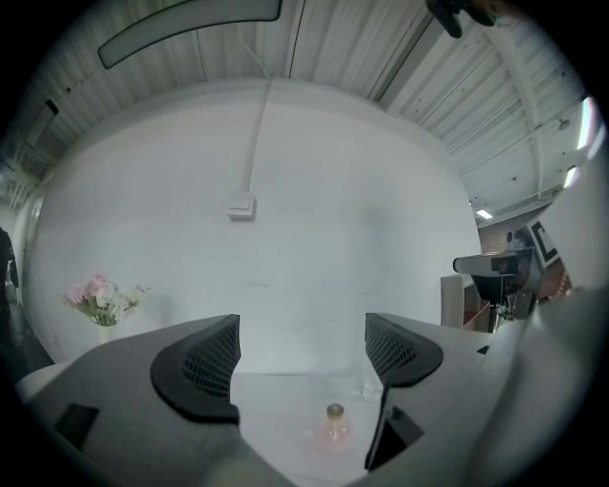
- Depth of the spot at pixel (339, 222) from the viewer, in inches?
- It's 22.6 inches away.
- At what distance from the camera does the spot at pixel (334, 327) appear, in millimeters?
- Depth: 479 millimeters.
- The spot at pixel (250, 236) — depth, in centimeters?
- Somewhere near 49.7 centimeters.
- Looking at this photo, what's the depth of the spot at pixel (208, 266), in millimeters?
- Depth: 445 millimeters.
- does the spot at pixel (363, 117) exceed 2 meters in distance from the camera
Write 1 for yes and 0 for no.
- 0
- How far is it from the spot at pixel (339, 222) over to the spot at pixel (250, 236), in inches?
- Just about 13.7 inches.
